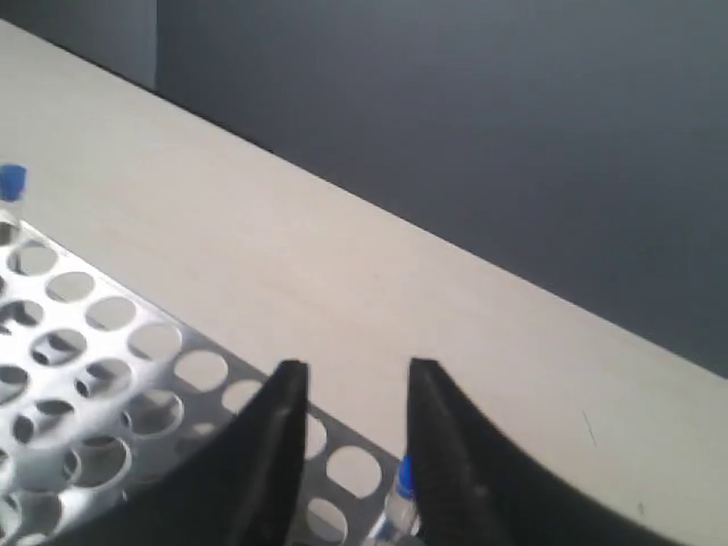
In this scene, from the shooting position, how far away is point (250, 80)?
37.34 inches

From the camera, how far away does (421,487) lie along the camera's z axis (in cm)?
10.4

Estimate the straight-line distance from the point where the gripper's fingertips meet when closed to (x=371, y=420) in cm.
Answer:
24.1

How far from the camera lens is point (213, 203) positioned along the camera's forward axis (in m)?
0.496

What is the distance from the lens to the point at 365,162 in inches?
34.86

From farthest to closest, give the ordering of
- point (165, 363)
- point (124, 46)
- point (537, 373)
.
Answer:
1. point (124, 46)
2. point (537, 373)
3. point (165, 363)

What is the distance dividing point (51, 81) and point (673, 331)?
0.796 metres

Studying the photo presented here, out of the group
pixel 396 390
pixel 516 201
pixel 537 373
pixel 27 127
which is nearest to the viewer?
pixel 396 390

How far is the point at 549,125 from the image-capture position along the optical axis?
0.705 meters

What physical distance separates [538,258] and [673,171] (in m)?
0.208

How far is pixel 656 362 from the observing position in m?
0.466

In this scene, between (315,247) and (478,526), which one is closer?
(478,526)

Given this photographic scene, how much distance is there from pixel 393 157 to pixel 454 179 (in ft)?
0.338

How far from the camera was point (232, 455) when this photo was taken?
3.11 inches

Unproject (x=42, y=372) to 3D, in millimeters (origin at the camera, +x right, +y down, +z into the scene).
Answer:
(-127, 49, 224)

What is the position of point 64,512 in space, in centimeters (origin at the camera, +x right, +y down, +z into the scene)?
(-9.8, 8.6, 18.5)

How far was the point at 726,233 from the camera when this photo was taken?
25.31 inches

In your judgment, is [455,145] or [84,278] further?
[455,145]

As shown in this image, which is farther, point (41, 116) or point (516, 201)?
point (516, 201)

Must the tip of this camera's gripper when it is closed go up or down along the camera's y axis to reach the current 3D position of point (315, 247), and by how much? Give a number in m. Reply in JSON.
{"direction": "up", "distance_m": 0.034}

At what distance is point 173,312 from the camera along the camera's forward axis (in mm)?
382

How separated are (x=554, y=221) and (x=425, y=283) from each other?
1.156ft

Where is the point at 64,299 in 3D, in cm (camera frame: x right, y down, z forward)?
(-13.7, 2.3, 26.0)

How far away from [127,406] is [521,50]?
24.59 inches

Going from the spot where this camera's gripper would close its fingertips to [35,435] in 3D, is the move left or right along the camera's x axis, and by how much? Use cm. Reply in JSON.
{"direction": "left", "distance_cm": 11.8}

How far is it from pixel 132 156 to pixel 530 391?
0.404 metres

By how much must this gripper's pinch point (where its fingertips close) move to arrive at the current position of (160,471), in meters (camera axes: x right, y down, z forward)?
(-0.072, 0.048, 0.084)
